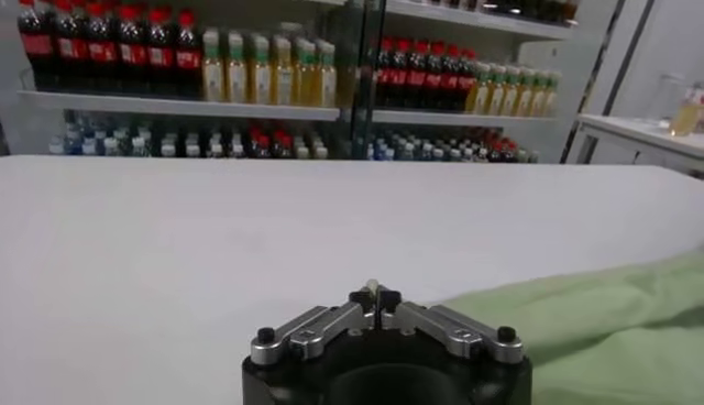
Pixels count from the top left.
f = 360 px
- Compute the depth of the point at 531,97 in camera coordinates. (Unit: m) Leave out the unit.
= 1.483
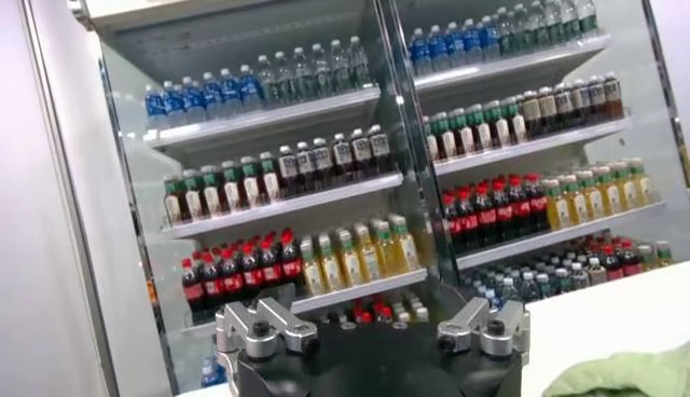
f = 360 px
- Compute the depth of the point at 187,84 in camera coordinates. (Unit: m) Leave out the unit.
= 1.398
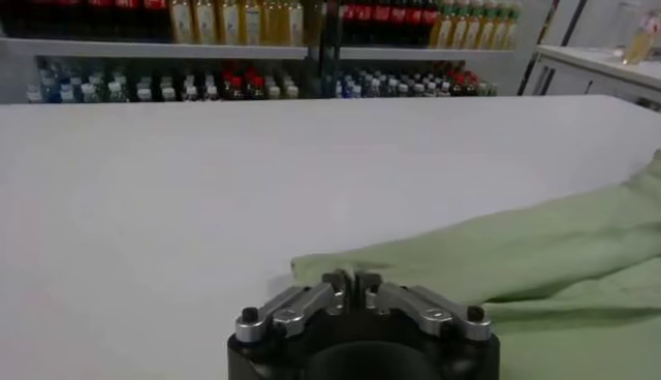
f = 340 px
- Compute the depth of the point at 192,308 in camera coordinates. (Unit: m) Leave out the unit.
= 0.231
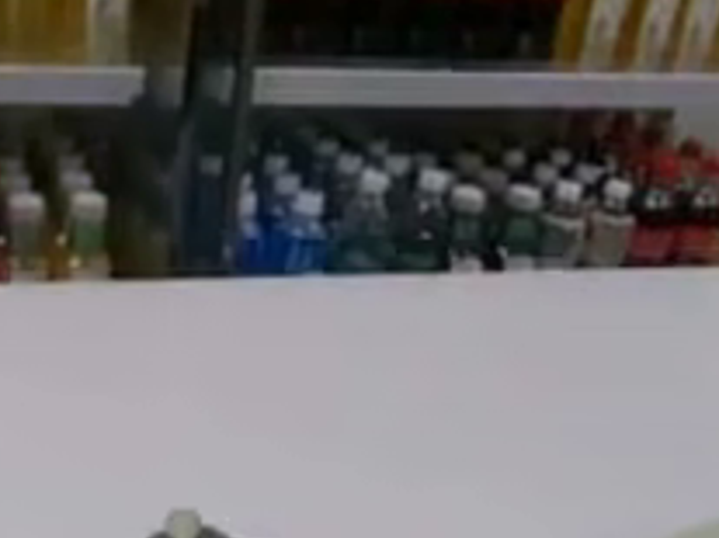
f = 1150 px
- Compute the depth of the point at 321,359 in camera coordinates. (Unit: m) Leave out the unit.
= 0.459
